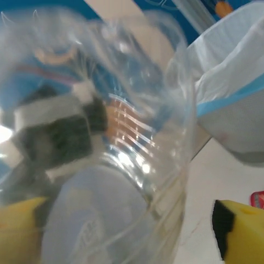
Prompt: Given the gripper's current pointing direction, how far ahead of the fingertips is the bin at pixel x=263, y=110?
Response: Approx. 305 mm.

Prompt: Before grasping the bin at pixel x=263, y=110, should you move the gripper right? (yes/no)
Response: Yes.

